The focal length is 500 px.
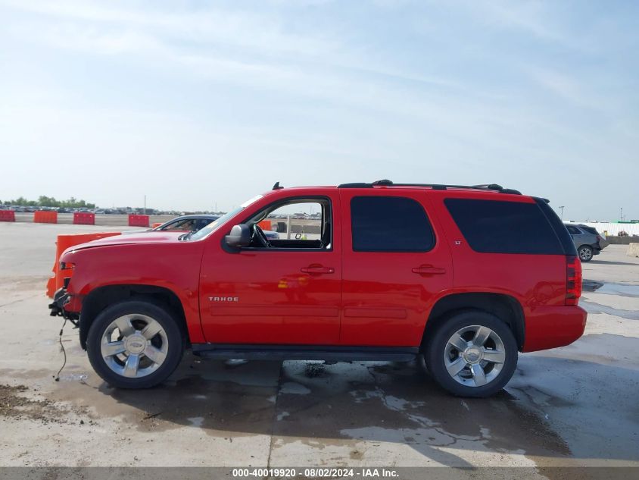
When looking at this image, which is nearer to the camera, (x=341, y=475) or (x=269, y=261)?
(x=341, y=475)

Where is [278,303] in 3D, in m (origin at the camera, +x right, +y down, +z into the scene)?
(-0.37, 0.57, 4.52)

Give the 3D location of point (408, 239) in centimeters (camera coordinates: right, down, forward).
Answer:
(83, -1, 470)

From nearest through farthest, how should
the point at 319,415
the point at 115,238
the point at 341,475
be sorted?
the point at 341,475 < the point at 319,415 < the point at 115,238

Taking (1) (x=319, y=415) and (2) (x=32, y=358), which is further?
(2) (x=32, y=358)

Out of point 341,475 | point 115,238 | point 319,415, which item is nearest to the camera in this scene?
point 341,475

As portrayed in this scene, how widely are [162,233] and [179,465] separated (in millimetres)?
2832

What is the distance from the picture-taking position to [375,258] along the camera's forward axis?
181 inches

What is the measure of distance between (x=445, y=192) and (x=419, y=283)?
98 cm

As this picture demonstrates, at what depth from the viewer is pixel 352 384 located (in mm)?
5043

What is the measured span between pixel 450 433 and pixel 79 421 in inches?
115

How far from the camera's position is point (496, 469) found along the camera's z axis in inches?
136

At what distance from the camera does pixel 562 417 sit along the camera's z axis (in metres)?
4.43

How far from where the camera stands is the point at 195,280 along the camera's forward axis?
453 centimetres

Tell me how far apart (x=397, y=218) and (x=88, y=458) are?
3.17 meters

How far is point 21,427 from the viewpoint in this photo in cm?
383

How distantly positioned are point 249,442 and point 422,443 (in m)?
1.30

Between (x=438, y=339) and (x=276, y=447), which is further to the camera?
(x=438, y=339)

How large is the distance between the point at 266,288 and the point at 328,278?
56cm

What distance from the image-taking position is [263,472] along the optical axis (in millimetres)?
3312

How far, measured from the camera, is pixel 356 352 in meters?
4.63

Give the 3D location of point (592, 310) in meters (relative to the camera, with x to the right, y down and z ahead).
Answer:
(5.09, 1.31, 9.39)

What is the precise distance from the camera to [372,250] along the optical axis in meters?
4.63
